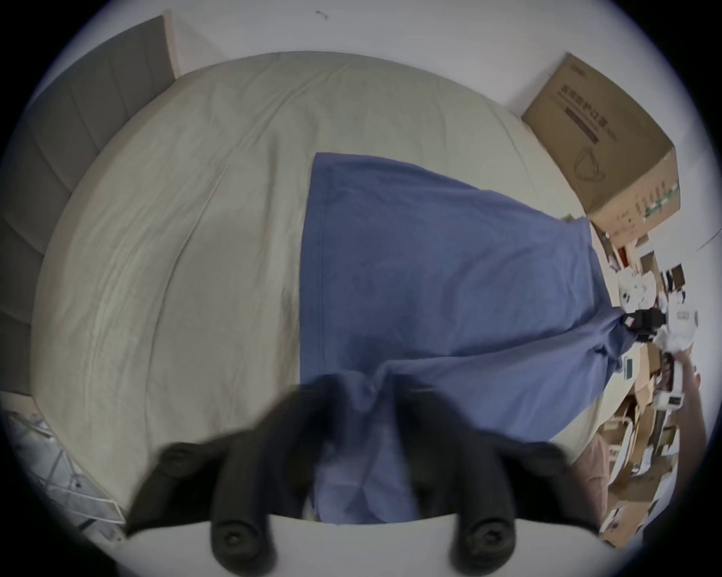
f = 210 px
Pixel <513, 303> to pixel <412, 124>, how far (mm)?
311 millimeters
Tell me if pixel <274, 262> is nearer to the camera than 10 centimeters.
no
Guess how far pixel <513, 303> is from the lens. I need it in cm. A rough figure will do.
20 centimeters
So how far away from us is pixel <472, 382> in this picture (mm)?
166 millimeters
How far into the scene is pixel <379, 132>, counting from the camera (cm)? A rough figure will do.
25 centimeters
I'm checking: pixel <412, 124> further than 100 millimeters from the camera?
yes
